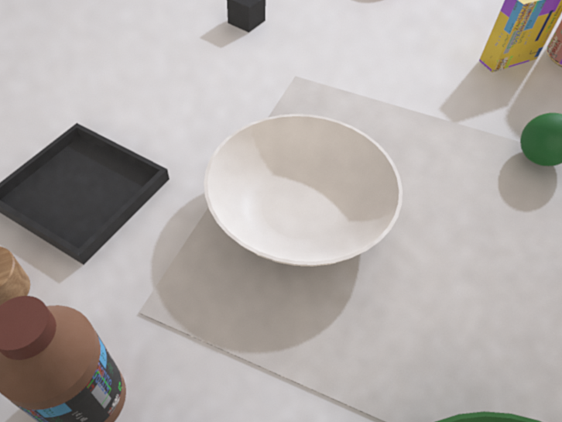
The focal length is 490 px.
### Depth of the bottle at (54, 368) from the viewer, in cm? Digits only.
25.9

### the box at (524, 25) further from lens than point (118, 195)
yes

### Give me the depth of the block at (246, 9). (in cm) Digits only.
61.0

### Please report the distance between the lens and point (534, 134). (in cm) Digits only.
47.9

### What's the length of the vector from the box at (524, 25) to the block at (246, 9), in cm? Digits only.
32.5

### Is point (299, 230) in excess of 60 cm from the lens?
no

